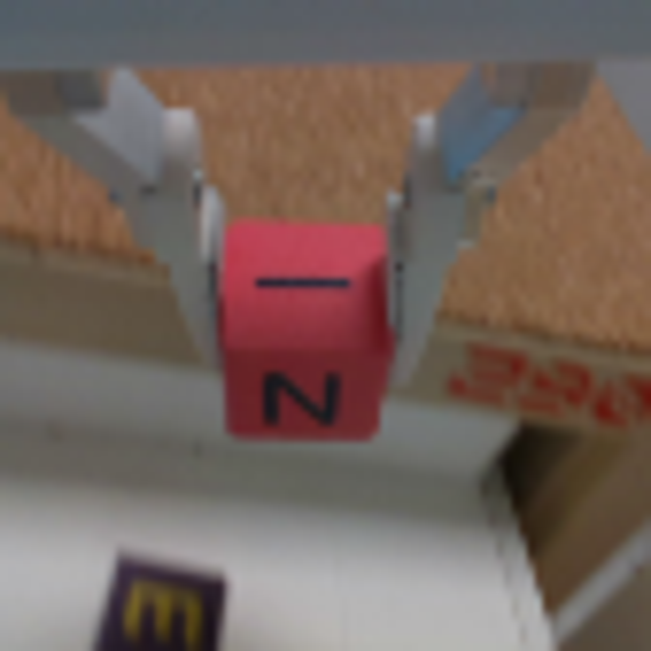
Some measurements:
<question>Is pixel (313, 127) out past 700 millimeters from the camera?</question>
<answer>no</answer>
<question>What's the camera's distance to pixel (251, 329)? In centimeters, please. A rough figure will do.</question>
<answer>Close to 20 centimeters.</answer>
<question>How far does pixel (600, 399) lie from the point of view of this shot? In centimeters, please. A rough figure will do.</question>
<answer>That's 29 centimeters.</answer>
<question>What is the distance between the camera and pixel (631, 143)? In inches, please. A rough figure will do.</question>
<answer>About 16 inches from the camera.</answer>
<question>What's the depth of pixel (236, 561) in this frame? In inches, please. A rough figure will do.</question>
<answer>Approximately 12 inches.</answer>
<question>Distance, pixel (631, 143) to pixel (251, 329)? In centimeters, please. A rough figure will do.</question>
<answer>Best guess: 29 centimeters.</answer>
